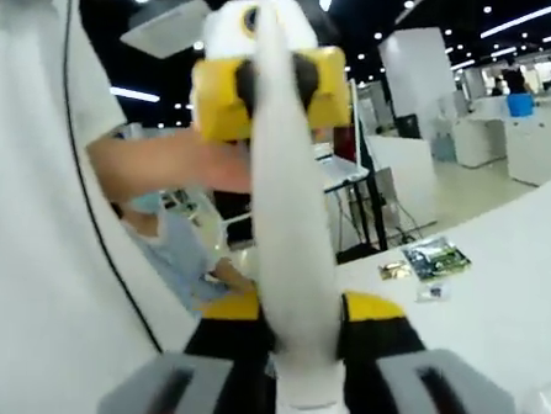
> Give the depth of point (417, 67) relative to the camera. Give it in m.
about 3.367 m
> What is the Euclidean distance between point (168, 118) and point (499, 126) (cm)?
about 625.6 cm
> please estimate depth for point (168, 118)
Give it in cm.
about 520.7 cm
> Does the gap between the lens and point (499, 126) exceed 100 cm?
yep
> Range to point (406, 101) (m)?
about 3.779 m
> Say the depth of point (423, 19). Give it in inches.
about 119.1 in
